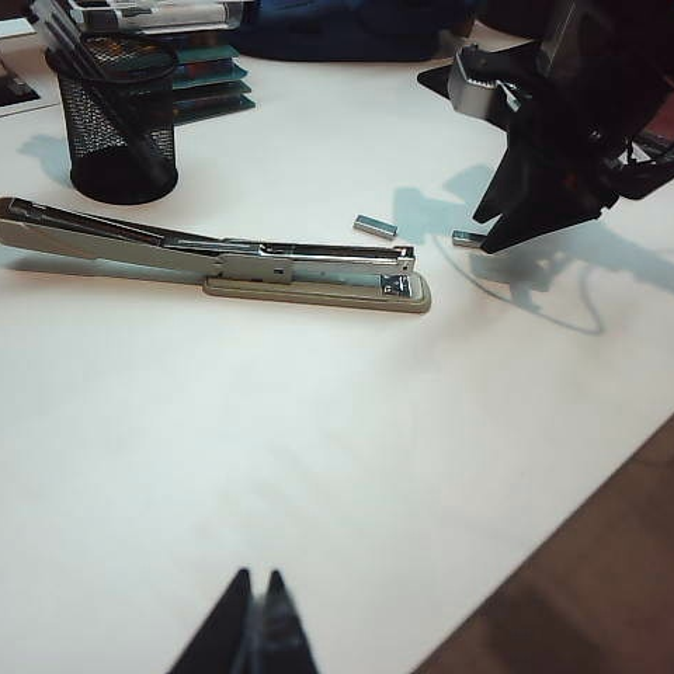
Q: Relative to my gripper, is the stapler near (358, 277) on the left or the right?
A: Looks like right.
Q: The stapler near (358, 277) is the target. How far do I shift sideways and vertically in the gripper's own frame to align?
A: You'd move 3.3 cm to the right and 10.0 cm down.
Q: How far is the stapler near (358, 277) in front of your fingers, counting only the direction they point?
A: 35.0 cm more.
